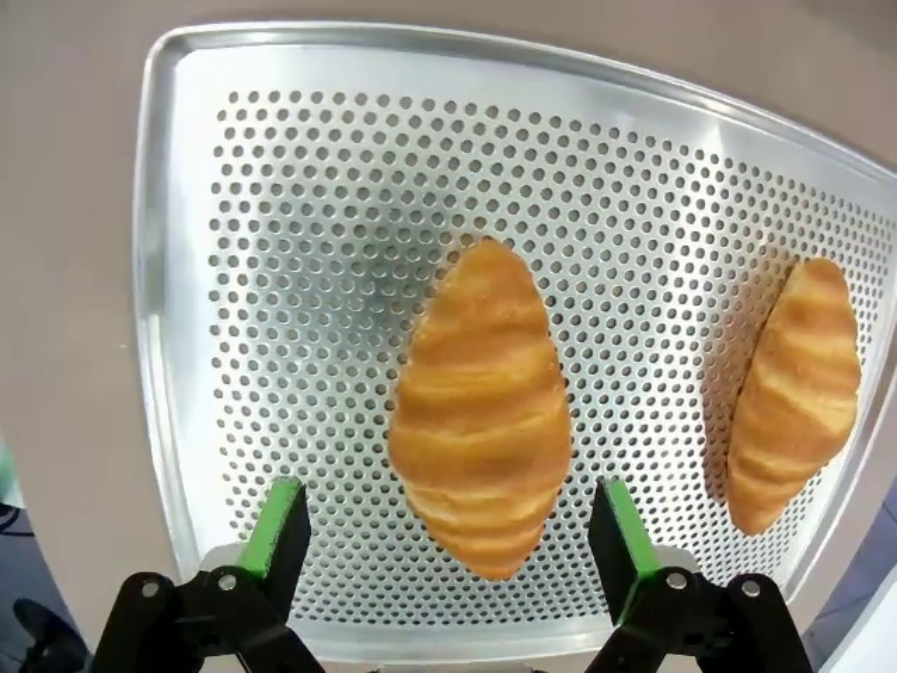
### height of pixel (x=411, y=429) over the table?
1.3 inches

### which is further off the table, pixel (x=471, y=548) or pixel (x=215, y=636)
pixel (x=215, y=636)

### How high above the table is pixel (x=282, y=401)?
0.0 inches

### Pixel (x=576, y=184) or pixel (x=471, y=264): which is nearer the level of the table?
pixel (x=576, y=184)

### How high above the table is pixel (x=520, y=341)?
1.4 inches

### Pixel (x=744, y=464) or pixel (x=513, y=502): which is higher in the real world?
pixel (x=513, y=502)

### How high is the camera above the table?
7.5 inches

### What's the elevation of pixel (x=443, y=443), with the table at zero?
1.6 inches

